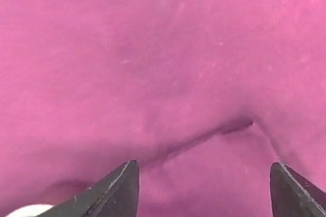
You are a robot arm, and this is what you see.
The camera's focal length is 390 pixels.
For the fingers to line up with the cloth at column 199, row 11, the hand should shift 0.3 centimetres left.
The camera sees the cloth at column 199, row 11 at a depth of 20.9 centimetres.
